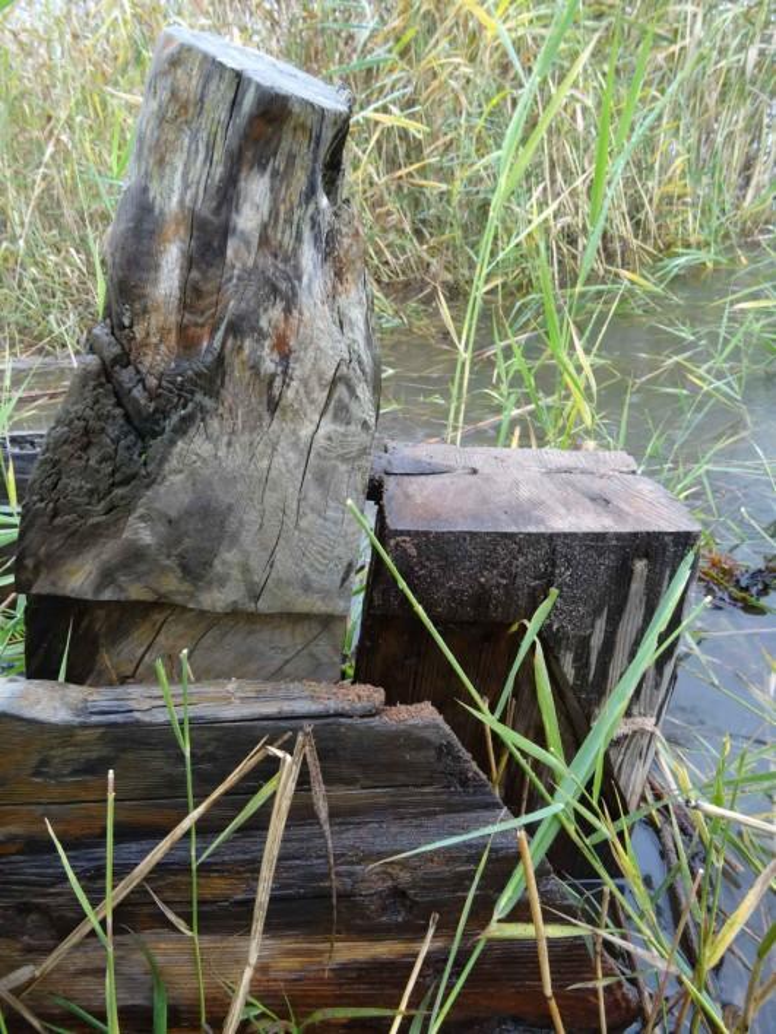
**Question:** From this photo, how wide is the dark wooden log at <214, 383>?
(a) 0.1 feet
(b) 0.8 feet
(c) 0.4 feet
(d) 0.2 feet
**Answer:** (b)

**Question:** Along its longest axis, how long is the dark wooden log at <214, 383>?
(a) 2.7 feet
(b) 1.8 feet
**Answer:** (b)

